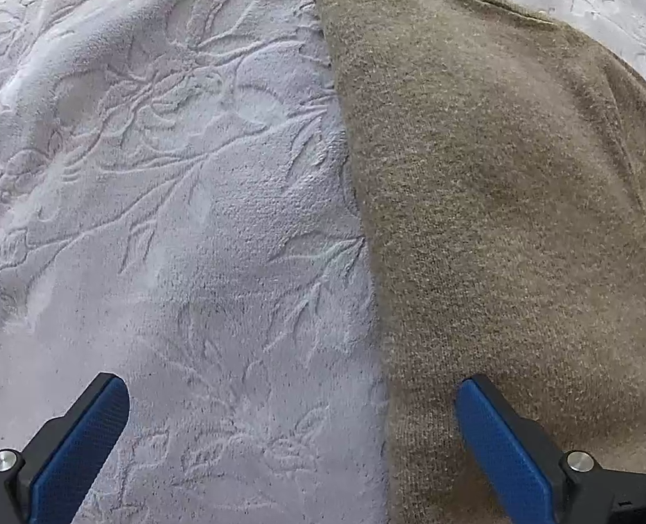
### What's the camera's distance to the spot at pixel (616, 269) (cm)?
15.0 cm or so.

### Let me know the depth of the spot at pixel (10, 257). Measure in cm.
Looks like 13.7 cm.

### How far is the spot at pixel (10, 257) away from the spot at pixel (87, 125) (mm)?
Estimated: 71 mm.

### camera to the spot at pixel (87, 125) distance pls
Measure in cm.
Depth: 15.3 cm.

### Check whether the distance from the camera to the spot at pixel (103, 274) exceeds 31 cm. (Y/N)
N.

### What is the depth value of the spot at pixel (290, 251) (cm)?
About 16.0 cm.

